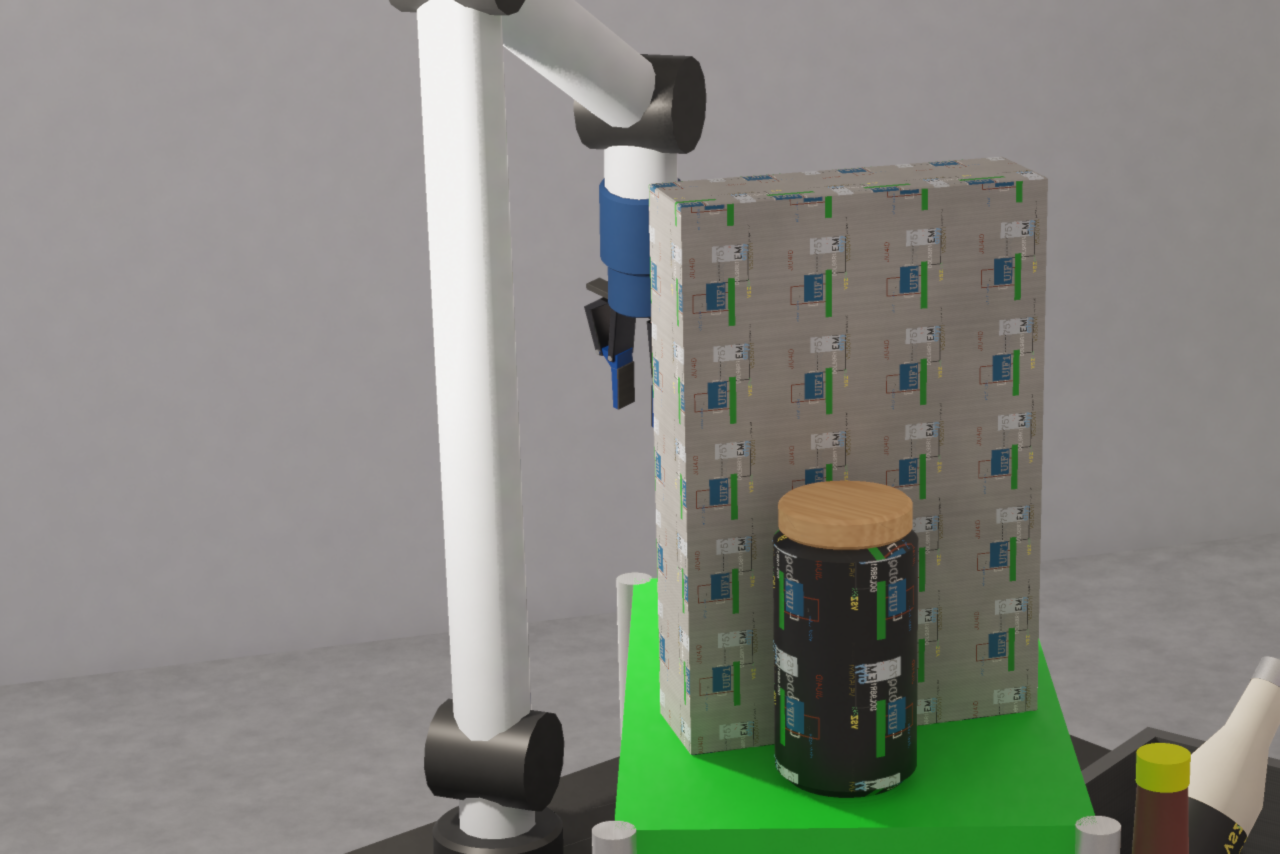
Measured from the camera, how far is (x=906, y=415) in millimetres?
1384

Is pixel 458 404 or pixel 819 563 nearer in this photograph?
pixel 819 563

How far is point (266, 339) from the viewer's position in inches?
167.14

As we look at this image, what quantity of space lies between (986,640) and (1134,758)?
0.602m

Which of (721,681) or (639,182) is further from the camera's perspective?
(639,182)

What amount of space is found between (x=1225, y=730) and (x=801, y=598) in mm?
597

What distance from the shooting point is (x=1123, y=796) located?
198.7cm

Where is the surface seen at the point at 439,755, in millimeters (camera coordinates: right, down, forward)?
(-151, 247, 2056)

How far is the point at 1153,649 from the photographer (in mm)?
4316

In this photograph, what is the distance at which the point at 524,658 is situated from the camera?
6.708ft

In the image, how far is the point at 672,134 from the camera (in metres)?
2.118

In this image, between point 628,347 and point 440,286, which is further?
point 628,347

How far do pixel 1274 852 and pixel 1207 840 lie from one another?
220mm

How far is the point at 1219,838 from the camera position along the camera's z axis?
177.8 centimetres

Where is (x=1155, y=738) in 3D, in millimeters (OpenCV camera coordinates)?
(379, 229, 2014)

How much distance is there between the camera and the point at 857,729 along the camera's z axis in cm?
133.4

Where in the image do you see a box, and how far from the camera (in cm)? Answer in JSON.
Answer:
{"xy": [848, 385], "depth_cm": 137.1}

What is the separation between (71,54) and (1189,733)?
75.67 inches
